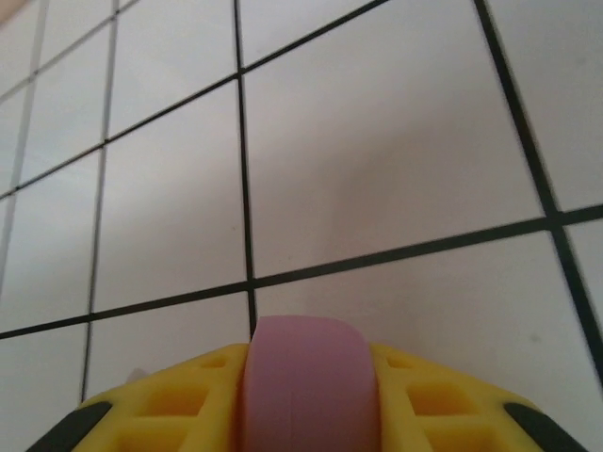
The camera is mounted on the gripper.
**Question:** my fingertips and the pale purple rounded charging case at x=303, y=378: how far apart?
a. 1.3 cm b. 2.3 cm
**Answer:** b

